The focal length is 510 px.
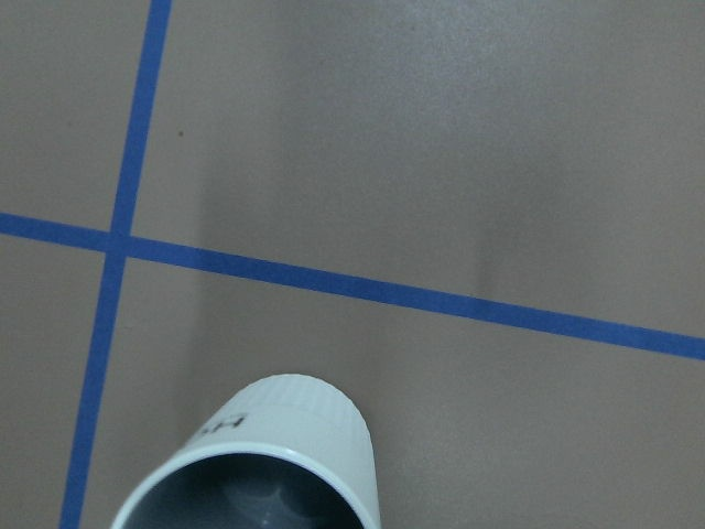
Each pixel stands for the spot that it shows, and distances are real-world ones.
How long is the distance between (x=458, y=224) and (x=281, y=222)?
0.083 meters

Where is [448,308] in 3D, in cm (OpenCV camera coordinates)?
(4.5, 2.1, 24.0)

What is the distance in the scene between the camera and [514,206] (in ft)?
0.780

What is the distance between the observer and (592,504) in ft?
0.790

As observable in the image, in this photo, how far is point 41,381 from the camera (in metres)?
0.246

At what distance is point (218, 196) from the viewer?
0.241 m

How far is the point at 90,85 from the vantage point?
0.792 feet

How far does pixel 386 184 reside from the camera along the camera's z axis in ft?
0.784

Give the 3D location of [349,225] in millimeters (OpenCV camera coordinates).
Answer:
(-2, -18, 240)

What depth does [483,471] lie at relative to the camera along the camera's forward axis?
0.793ft

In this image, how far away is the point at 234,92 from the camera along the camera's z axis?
24.0 centimetres

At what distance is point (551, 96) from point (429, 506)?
20.1 centimetres

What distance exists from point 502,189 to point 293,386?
0.131 meters

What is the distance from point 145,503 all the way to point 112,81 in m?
0.186

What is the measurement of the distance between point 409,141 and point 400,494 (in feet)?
0.549

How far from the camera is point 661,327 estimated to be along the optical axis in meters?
0.237

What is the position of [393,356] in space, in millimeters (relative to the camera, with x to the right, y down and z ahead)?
(19, 44, 241)

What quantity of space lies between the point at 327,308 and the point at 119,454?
0.406 ft
